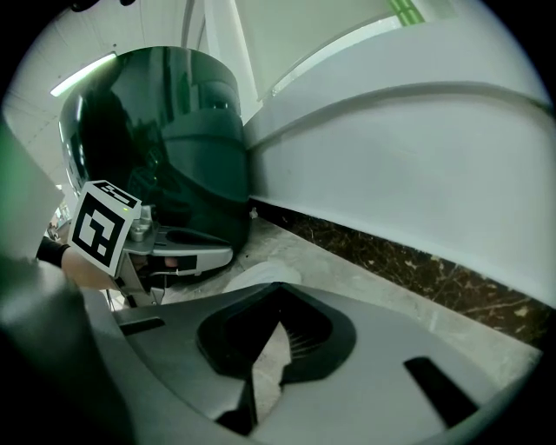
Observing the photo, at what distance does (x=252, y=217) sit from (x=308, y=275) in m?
0.459

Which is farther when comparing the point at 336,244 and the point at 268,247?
the point at 268,247

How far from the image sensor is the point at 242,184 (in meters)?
0.358

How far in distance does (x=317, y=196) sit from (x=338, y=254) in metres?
0.154

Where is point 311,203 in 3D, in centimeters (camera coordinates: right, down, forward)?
(8.7, -4.4, 34.3)

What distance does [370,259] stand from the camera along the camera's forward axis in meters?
0.234

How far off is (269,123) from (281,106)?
72 mm

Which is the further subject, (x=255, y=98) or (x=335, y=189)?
(x=255, y=98)

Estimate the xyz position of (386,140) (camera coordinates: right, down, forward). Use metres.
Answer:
(0.161, -0.120, 0.146)

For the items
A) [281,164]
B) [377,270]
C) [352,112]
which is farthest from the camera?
[281,164]

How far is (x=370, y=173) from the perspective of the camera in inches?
7.44

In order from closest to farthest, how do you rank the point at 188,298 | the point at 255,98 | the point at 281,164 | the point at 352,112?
the point at 352,112 → the point at 188,298 → the point at 281,164 → the point at 255,98

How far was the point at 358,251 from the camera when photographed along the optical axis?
0.838 ft

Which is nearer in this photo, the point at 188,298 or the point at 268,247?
the point at 188,298

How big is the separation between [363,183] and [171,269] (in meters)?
0.311

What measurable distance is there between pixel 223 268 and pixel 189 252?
26.6 centimetres

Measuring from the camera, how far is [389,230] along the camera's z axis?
18.9 centimetres

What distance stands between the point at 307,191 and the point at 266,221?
1.008 feet

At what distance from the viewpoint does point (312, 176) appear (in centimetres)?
30.7

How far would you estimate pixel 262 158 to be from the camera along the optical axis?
46.2cm

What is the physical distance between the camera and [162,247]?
0.361 ft

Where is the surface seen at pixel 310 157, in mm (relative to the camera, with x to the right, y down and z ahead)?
(75, -147, 287)

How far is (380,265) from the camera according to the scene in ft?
0.715
